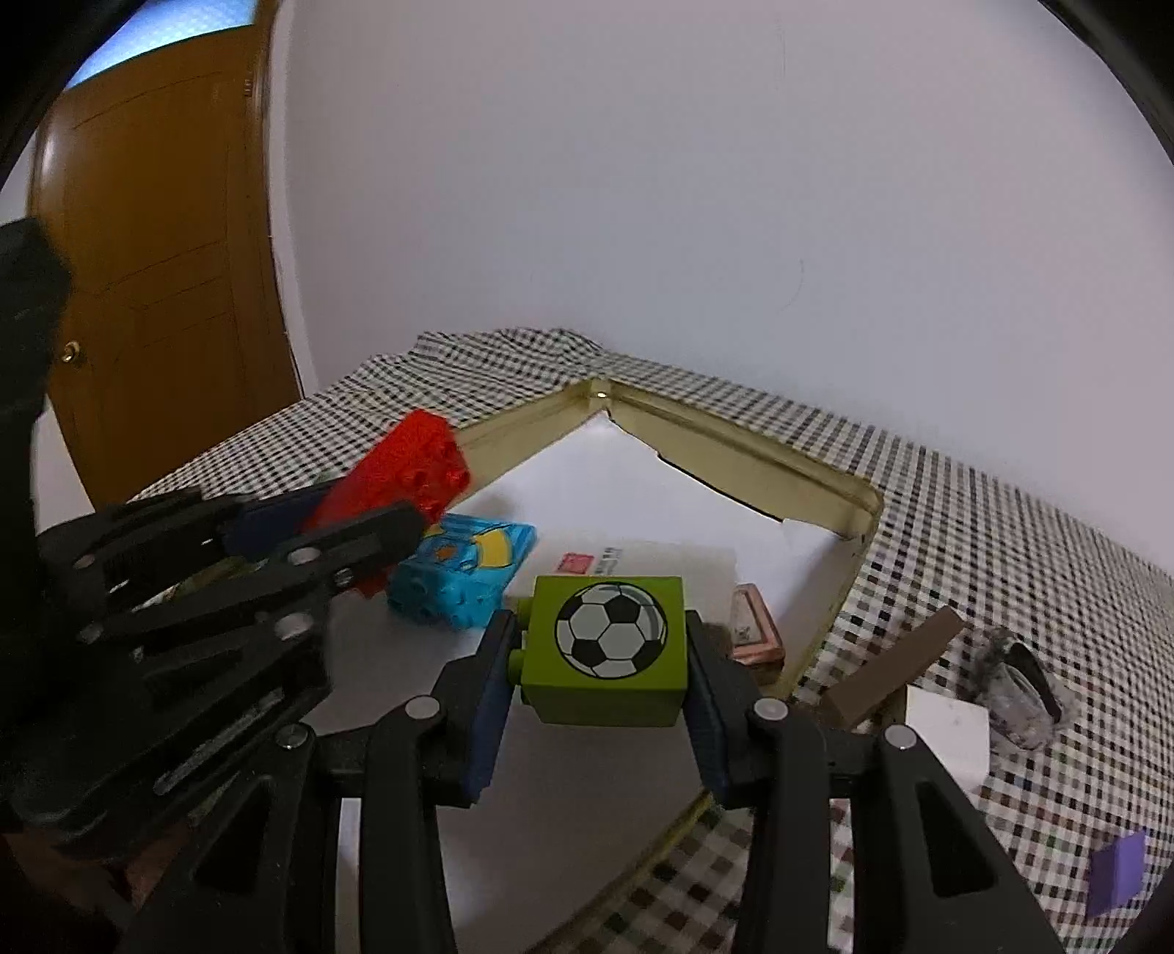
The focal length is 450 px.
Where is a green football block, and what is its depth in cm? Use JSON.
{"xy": [605, 641], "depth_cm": 10.3}
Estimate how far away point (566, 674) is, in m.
0.099
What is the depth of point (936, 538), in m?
0.274
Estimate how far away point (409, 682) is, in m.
0.200
